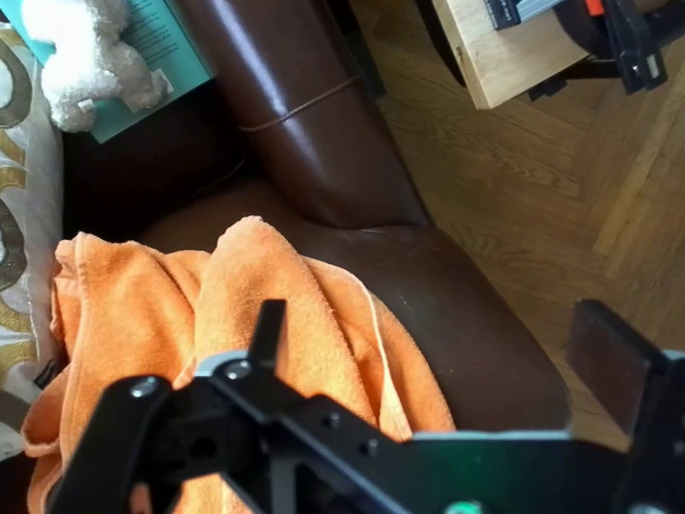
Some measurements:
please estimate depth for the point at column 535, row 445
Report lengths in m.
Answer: Close to 0.095 meters.
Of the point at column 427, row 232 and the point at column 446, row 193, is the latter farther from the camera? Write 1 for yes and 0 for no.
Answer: 1
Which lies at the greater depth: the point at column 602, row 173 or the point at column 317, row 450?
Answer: The more distant is the point at column 602, row 173.
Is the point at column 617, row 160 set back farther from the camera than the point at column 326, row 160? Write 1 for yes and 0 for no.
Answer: 1
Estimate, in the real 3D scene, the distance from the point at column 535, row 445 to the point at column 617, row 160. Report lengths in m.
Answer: Best guess: 1.364 meters.
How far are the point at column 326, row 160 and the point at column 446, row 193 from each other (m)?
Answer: They're about 0.743 meters apart.
